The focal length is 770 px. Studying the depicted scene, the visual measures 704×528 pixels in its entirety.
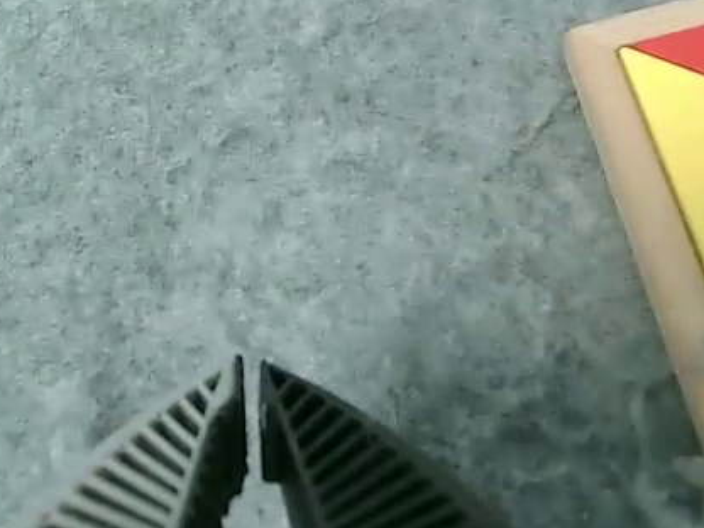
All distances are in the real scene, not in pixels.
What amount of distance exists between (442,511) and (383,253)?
0.095 m

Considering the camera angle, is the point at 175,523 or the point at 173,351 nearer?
the point at 175,523

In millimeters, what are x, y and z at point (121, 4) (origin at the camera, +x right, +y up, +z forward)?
(-68, 77, 223)

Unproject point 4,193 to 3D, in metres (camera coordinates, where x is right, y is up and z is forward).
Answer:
(-0.095, 0.019, 0.205)

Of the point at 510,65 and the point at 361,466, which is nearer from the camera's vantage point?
the point at 361,466

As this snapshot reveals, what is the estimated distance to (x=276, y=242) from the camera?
0.613 ft

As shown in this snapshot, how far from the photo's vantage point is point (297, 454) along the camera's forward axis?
103mm

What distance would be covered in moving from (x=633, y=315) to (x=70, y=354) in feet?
0.426

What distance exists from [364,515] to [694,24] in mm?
135

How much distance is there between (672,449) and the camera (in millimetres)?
157

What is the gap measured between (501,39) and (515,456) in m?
0.102

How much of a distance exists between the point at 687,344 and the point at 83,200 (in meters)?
0.147

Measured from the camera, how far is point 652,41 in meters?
0.171

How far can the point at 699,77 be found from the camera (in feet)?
0.542

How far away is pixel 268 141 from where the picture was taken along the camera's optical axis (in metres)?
0.197

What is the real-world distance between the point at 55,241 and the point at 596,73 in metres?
0.139

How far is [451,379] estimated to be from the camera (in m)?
0.169

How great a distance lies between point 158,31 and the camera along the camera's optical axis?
0.217 meters

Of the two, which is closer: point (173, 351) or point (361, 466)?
point (361, 466)

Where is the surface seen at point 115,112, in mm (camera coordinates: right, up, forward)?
(-65, 42, 209)

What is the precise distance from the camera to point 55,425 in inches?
7.05
